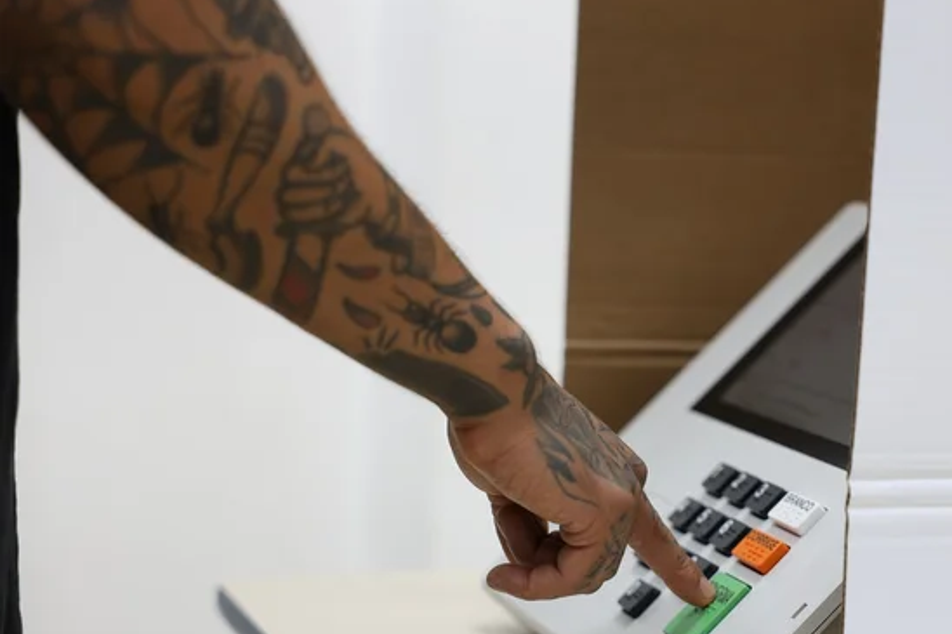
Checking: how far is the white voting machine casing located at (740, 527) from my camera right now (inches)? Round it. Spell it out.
Forty-two inches.
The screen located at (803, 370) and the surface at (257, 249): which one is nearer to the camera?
The surface at (257, 249).
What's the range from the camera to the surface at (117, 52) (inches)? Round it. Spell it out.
Thirty-two inches.
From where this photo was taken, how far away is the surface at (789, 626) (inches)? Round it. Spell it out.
Thirty-eight inches.
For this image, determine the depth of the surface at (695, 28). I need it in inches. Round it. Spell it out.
Fifty-one inches.
